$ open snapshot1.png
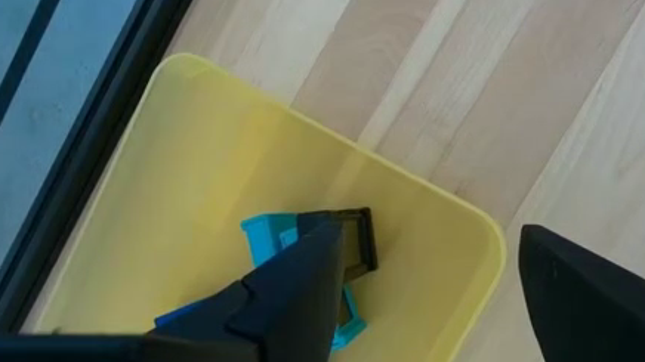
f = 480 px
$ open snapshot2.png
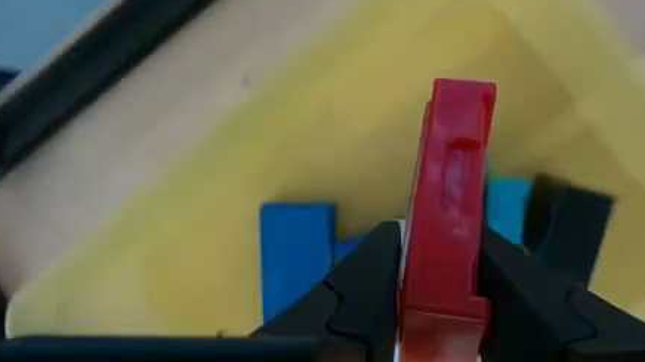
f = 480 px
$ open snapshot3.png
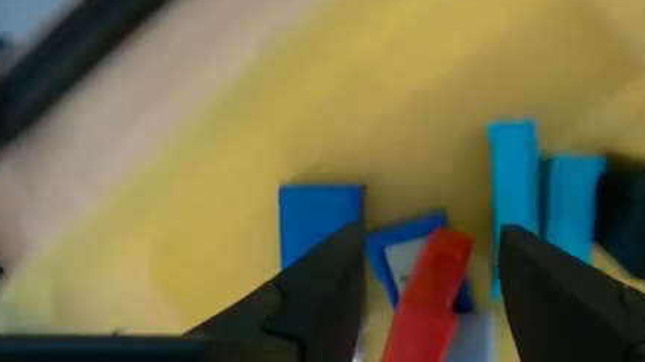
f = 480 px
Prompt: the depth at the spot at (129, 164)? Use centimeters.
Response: 24.3

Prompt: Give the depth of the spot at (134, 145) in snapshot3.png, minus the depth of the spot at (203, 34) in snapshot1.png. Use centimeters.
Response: -7.3

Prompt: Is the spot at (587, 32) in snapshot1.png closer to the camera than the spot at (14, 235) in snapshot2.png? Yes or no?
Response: yes

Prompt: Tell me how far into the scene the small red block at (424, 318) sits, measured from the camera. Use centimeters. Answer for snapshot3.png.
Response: 12.6

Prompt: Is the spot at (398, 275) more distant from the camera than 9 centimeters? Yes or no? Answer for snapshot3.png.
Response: yes

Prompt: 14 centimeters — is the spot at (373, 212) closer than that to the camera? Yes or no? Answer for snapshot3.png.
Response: no

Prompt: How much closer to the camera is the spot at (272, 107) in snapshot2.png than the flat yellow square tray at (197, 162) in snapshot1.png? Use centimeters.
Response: 6.6

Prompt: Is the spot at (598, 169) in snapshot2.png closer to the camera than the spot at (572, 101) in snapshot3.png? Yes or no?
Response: no

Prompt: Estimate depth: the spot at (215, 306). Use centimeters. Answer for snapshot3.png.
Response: 23.9

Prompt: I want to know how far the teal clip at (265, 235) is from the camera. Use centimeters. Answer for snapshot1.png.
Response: 25.1

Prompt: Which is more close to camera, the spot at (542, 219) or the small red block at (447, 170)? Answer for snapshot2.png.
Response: small red block at (447, 170)

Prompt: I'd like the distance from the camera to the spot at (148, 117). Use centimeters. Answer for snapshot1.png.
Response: 25.3

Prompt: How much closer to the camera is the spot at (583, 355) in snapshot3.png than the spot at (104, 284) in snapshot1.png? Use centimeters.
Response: 22.8

